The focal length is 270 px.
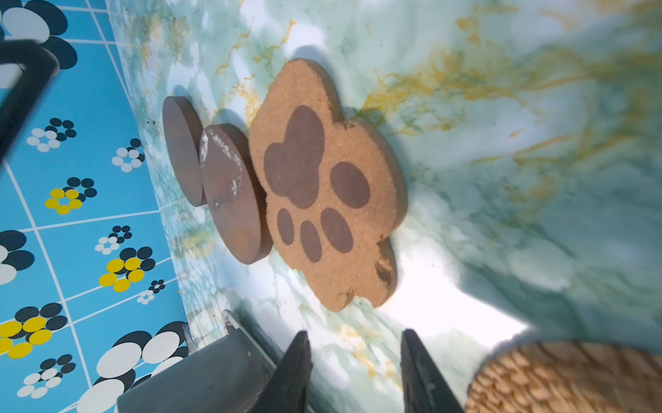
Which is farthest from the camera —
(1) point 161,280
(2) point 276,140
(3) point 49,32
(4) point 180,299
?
(4) point 180,299

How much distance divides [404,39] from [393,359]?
0.139 m

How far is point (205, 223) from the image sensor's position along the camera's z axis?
1.123 ft

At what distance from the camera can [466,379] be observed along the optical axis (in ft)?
0.353

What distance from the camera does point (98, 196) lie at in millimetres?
572

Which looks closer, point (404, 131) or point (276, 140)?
point (404, 131)

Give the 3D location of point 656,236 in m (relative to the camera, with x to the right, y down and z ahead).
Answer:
(0.075, 0.007, 0.055)

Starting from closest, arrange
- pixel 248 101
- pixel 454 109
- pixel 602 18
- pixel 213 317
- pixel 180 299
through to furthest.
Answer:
1. pixel 602 18
2. pixel 454 109
3. pixel 248 101
4. pixel 213 317
5. pixel 180 299

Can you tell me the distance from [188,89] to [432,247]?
10.48 inches

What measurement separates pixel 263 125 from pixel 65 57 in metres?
0.568

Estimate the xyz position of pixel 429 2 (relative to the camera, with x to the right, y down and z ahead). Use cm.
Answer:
(3.1, -6.1, 7.9)

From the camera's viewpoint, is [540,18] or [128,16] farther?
[128,16]

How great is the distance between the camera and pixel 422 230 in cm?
10.4

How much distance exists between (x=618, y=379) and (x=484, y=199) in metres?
0.054

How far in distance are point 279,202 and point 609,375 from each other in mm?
157

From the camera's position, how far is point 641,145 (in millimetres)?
53

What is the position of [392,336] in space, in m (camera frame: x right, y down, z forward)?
(0.032, 0.061, 0.135)

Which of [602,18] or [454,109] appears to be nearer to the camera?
[602,18]

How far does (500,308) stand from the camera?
0.088 m

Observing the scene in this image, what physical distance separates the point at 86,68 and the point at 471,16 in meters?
0.678

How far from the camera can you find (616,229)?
6.0cm

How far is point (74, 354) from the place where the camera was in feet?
2.033

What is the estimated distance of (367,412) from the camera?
0.174 metres
